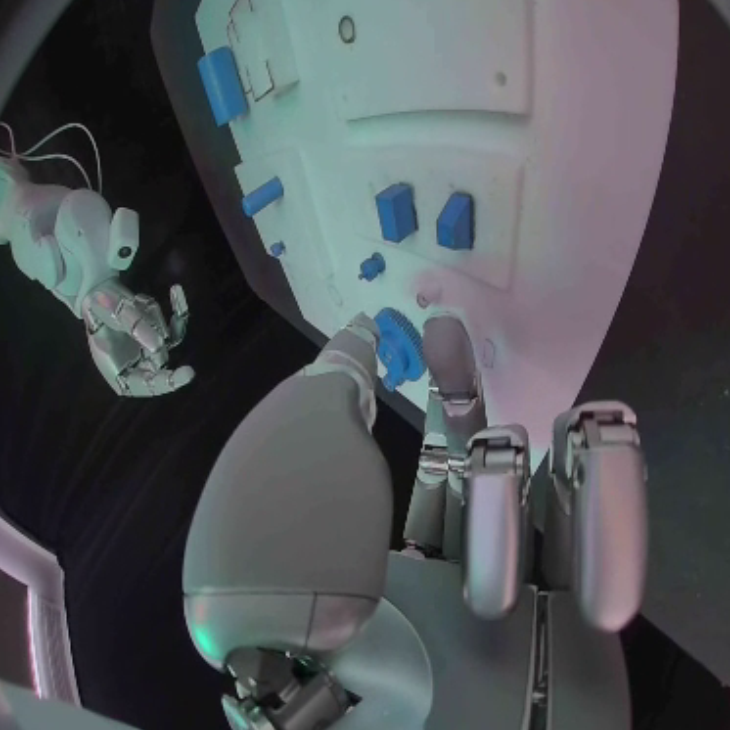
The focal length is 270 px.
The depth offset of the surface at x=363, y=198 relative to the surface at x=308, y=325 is -29.3 cm.
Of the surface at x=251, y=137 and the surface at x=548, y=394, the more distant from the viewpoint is the surface at x=251, y=137.
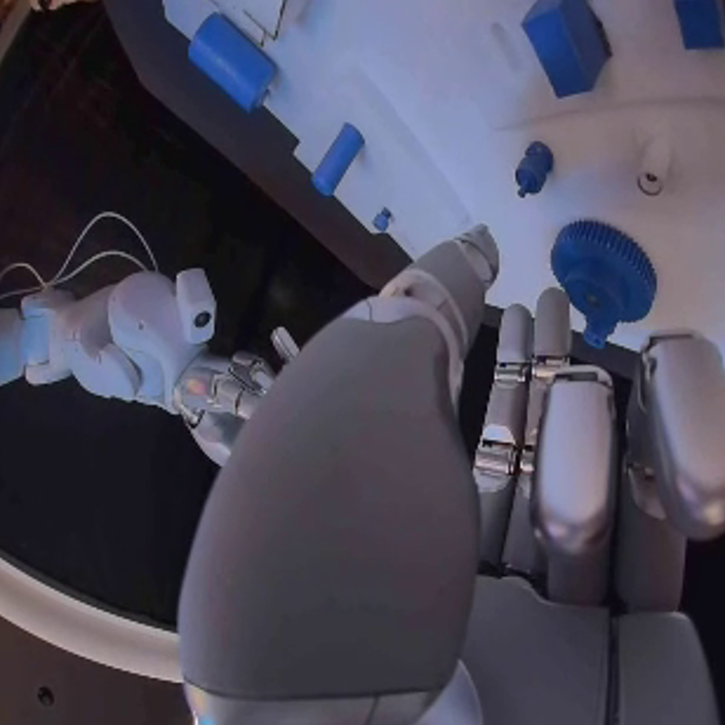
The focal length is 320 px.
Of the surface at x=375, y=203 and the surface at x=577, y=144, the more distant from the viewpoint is the surface at x=375, y=203.
